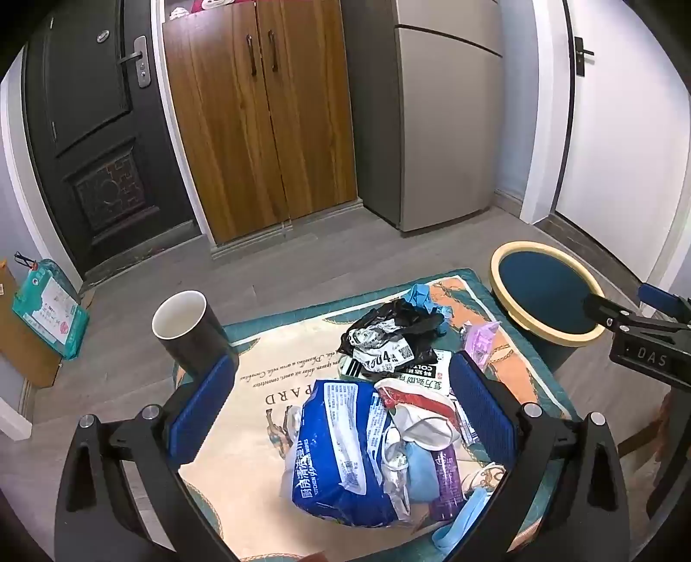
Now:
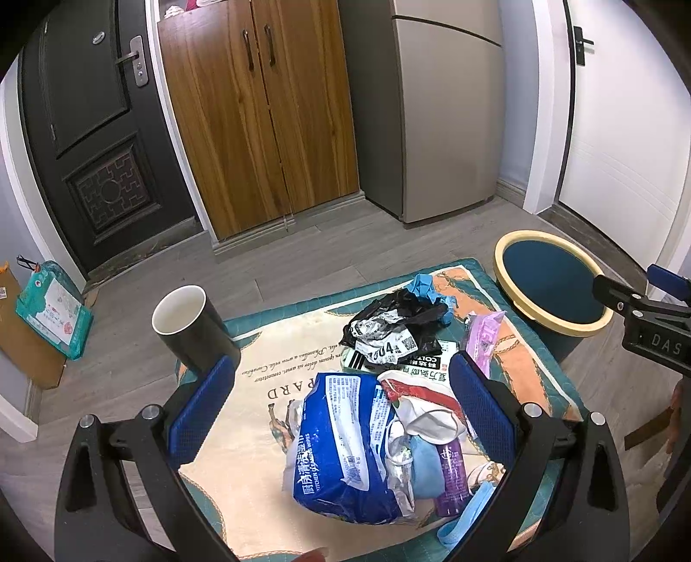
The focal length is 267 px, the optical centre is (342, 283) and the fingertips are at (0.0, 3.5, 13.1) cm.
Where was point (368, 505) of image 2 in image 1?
[365, 508]
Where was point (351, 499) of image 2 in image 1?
[349, 503]
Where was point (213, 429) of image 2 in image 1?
[212, 431]
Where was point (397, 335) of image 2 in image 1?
[394, 344]
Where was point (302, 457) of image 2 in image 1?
[301, 461]
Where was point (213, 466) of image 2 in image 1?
[212, 470]
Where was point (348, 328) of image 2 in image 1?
[346, 336]
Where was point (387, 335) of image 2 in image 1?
[384, 344]
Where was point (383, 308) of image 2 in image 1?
[380, 317]
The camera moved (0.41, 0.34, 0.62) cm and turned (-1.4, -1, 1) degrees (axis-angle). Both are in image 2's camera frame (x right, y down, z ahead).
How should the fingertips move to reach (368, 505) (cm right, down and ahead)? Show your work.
Same point in image 1: (365, 508)
Lens distortion: too large to triangulate
Depth by eye ≈ 14.9 cm
Right of the camera ≈ 2.0 cm
Down from the camera ≈ 16.8 cm
Offset = (right, down, depth) - fingertips = (2.0, 16.8, 14.9) - (0.0, 3.5, 13.1) = (2.0, 13.3, 1.8) cm
Between the fingers? no
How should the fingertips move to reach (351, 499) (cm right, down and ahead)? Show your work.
Same point in image 1: (349, 503)
Lens distortion: too large to triangulate
Depth by eye ≈ 15.2 cm
Right of the camera ≈ 0.7 cm
Down from the camera ≈ 16.3 cm
Offset = (right, down, depth) - fingertips = (0.7, 16.3, 15.2) - (0.0, 3.5, 13.1) = (0.7, 12.8, 2.1) cm
Between the fingers? no
